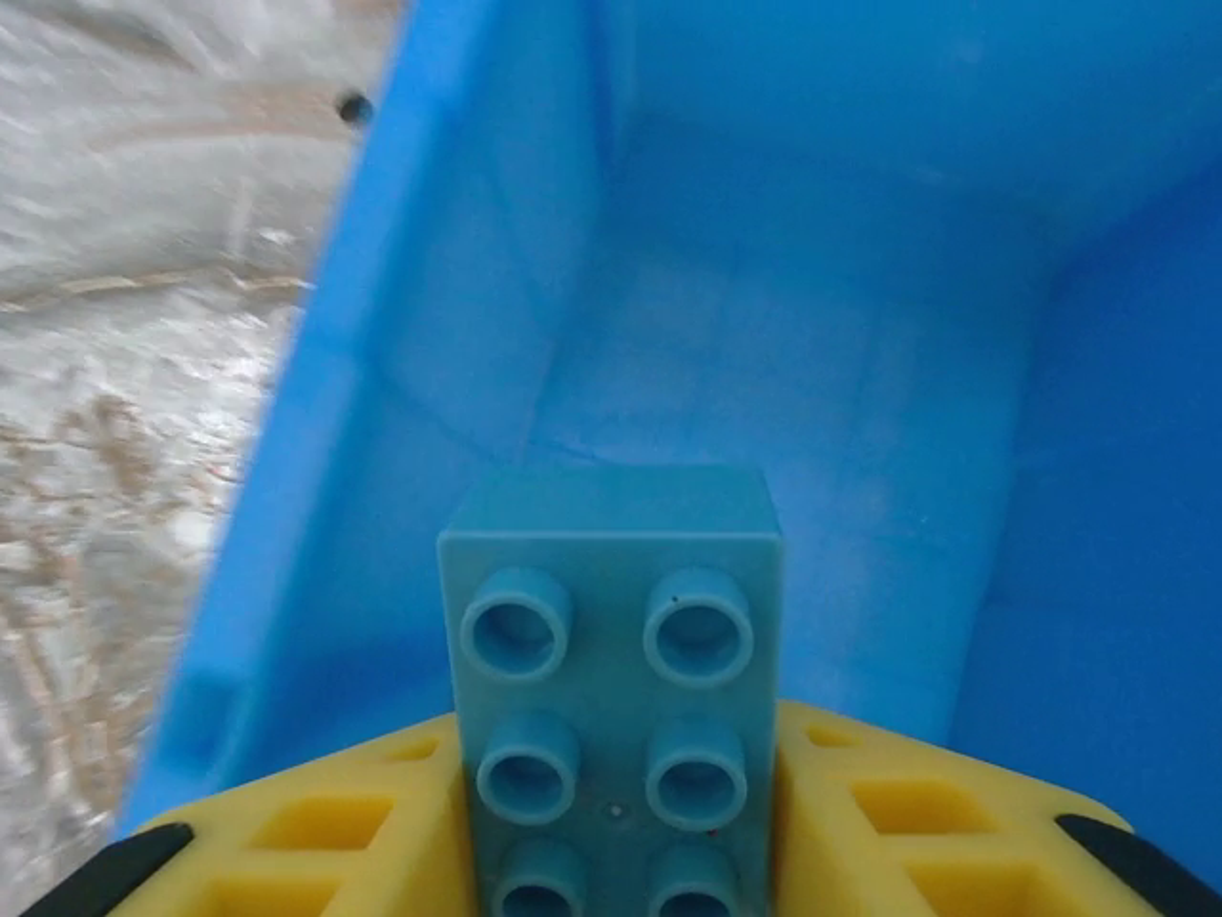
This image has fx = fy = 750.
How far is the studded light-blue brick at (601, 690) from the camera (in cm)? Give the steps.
Real size ≈ 3.1 cm
Edges: (455, 690), (778, 690)
Size in pixels = 778 - 455 = 323 px
Distance from the camera = focal length · real size / size in pixels = 750 · 3.1 / 323 = 7.2 cm
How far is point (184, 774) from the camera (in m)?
0.086
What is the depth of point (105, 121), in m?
0.218
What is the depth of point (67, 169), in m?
0.216
